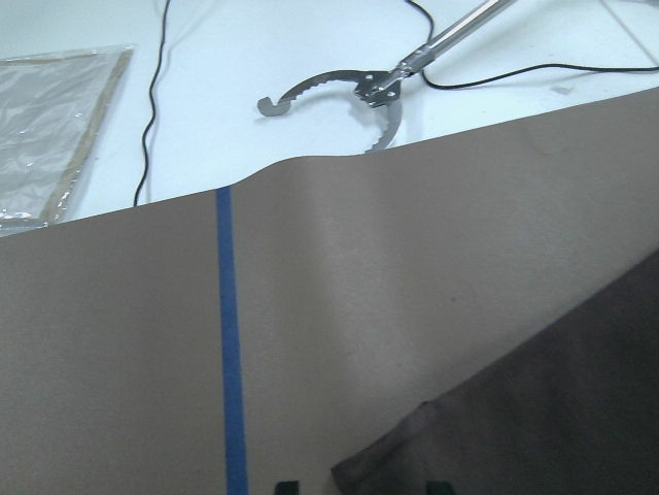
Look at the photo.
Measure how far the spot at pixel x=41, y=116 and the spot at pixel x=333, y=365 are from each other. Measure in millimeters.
Looks like 506mm.

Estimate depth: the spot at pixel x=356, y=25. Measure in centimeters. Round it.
Approximately 57cm.

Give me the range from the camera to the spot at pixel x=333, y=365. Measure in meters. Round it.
0.24m or so.

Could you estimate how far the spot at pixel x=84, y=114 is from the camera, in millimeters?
I'd estimate 543mm.

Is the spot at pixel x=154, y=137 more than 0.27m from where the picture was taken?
Yep

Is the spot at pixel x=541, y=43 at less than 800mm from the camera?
Yep

